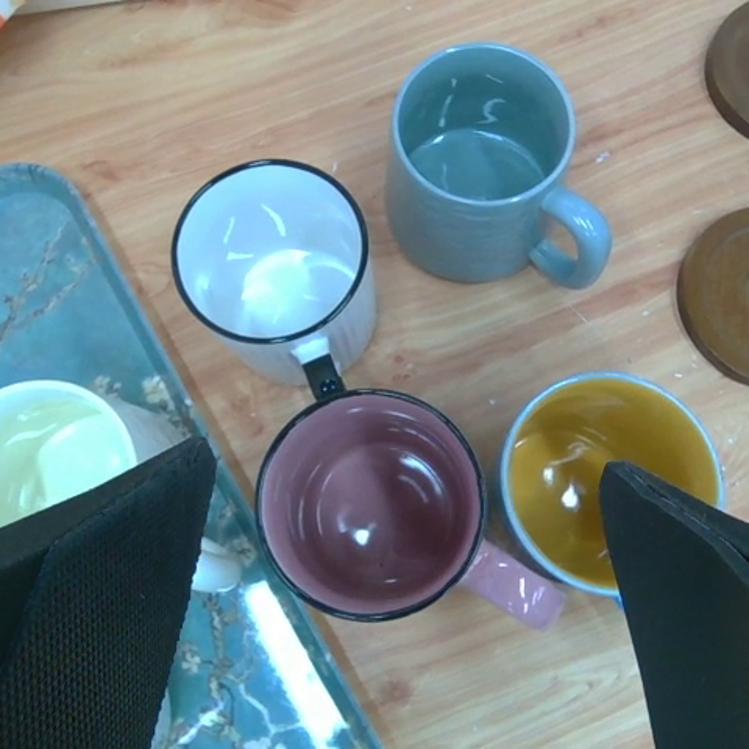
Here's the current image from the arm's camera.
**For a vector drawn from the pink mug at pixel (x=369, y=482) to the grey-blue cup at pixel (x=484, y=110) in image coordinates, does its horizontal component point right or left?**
Right.

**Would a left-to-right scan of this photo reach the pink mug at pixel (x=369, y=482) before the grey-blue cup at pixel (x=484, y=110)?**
Yes.

